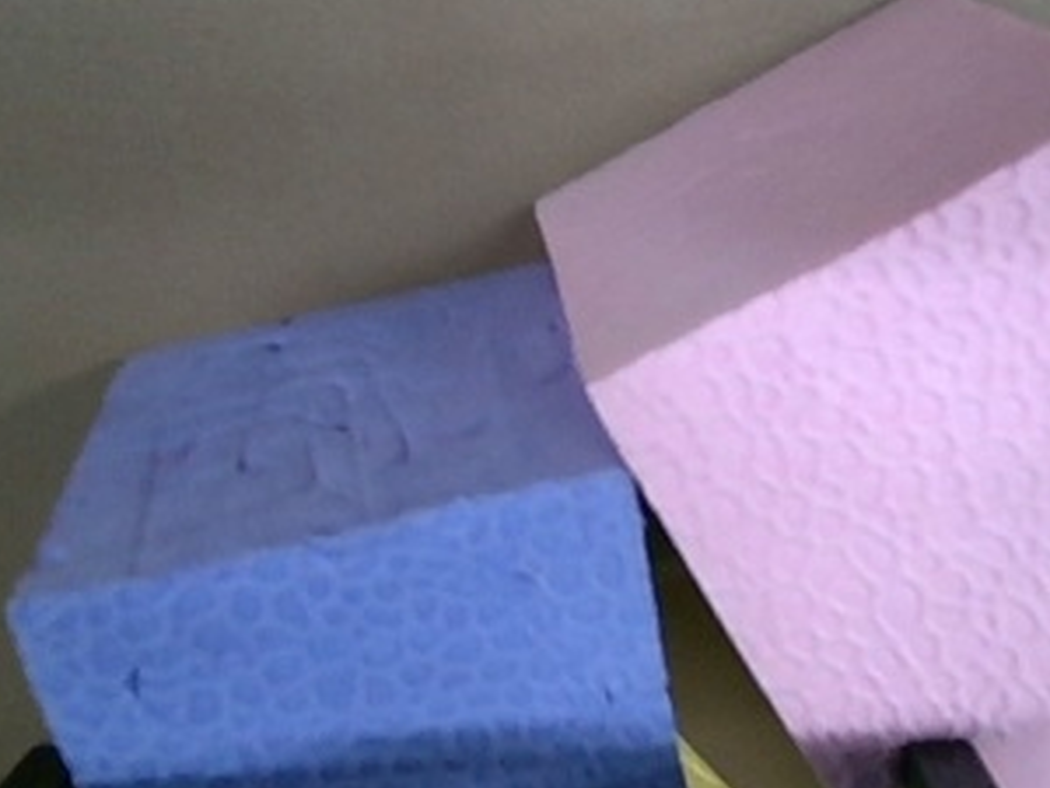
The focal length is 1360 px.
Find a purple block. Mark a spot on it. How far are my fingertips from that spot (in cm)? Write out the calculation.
Where the fingertips would meet: pixel (507, 754), depth ≈ 16.4 cm
Purple block: pixel (365, 646), depth ≈ 12.7 cm
Forward = object depth - fingertip depth = 12.7 - 16.4 = -3.7 cm
Right of the fingertips ≈ -1.1 cm
Down from the fingertips ≈ -2.4 cm
Straight-line distance = √(forward² + right² + down²) = √((-3.7)² + (-1.1)² + (-2.4)²) = 4.5 cm
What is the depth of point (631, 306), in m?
0.132
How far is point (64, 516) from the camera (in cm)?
13.7
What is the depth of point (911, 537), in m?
0.128
